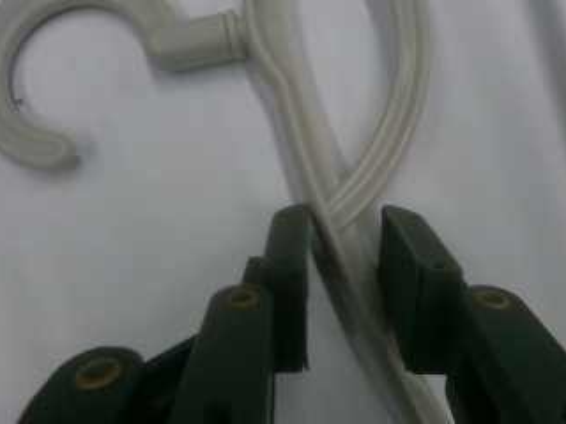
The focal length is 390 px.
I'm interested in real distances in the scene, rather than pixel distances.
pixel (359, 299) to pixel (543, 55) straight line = 7.8 cm
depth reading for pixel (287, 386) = 8.7 cm
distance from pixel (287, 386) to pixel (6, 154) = 8.5 cm
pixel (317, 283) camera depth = 9.0 cm
